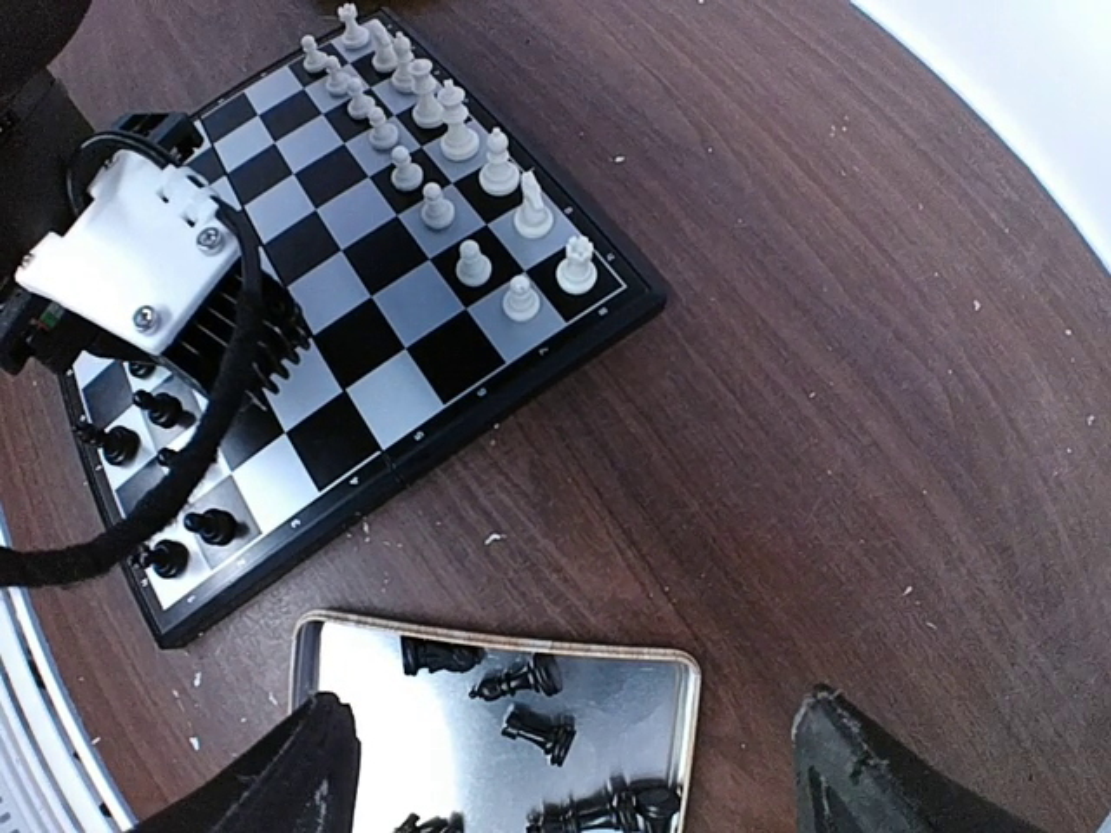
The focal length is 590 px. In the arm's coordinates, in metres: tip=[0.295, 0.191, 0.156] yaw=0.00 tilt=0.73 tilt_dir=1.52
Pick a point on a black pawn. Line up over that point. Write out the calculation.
Black pawn: pixel (542, 677)
Where the gripper would land: (558, 656)
Error right in the image ≈ -0.006 m
Error up in the image ≈ -0.008 m
Image right, in the arm's axes = (cos(yaw), sin(yaw)) = (cos(0.00), sin(0.00)) = (1.000, 0.000)
Image up, in the arm's axes = (-sin(yaw), cos(yaw)) = (0.000, 1.000)
Move = error right × image right + error up × image up = -0.006 × (1.000, 0.000) + (-0.008) × (0.000, 1.000) = (-0.006, -0.008) m
Goal = tip + move = (0.295, 0.191) + (-0.006, -0.008) = (0.289, 0.183) m
Length of the move = √((-0.006)² + (-0.008)²) = 0.010 m
Lined up already (within 0.02 m)? 0.010 < 0.02, so yes
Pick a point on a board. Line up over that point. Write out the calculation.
Board: pixel (419, 363)
Where the gripper would land: (558, 656)
Error right in the image ≈ -0.058 m
Error up in the image ≈ 0.120 m
Image right, in the arm's axes = (cos(yaw), sin(yaw)) = (cos(0.00), sin(0.00)) = (1.000, 0.000)
Image up, in the arm's axes = (-sin(yaw), cos(yaw)) = (0.000, 1.000)
Move = error right × image right + error up × image up = -0.058 × (1.000, 0.000) + 0.120 × (0.000, 1.000) = (-0.058, 0.120) m
Goal = tip + move = (0.295, 0.191) + (-0.058, 0.120) = (0.237, 0.311) m
Length of the move = √((-0.058)² + 0.120²) = 0.133 m
Lined up already (within 0.02 m)? 0.133 ≥ 0.02, so no
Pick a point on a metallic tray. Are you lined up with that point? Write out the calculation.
Metallic tray: pixel (438, 755)
Where the gripper would land: (558, 656)
Error right in the image ≈ -0.051 m
Error up in the image ≈ -0.046 m
Image right, in the arm's axes = (cos(yaw), sin(yaw)) = (cos(0.00), sin(0.00)) = (1.000, 0.000)
Image up, in the arm's axes = (-sin(yaw), cos(yaw)) = (0.000, 1.000)
Move = error right × image right + error up × image up = -0.051 × (1.000, 0.000) + (-0.046) × (0.000, 1.000) = (-0.051, -0.046) m
Goal = tip + move = (0.295, 0.191) + (-0.051, -0.046) = (0.244, 0.145) m
Length of the move = √((-0.051)² + (-0.046)²) = 0.069 m
Lined up (within 0.02 m)? 0.069 ≥ 0.02, so no
